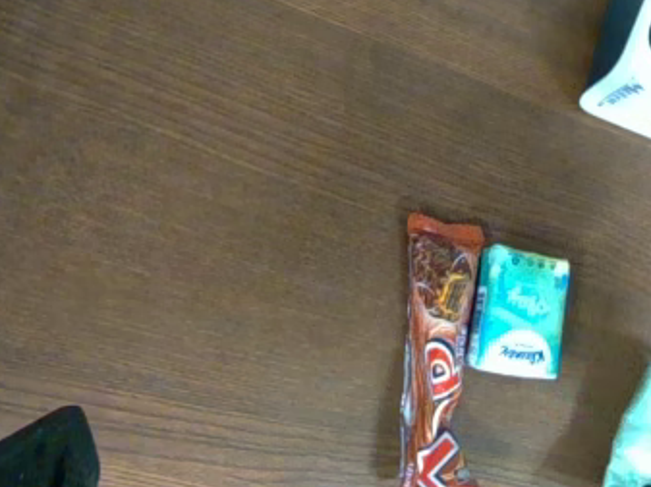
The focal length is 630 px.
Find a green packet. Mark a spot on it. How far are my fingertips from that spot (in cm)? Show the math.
Where the fingertips would meet: at (403, 438), depth ≈ 9.5 cm
Green packet: at (526, 279), depth ≈ 38.1 cm
Forward = object depth − fingertip depth = 38.1 − 9.5 = 28.6 cm
Right of the fingertips ≈ 7.1 cm
Down from the fingertips ≈ 0.4 cm
Straight-line distance = √(forward² + right² + down²) = √(28.6² + 7.1² + 0.4²) = 29.5 cm
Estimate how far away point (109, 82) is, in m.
0.354
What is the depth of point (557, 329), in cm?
38.3
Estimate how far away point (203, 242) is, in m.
0.360
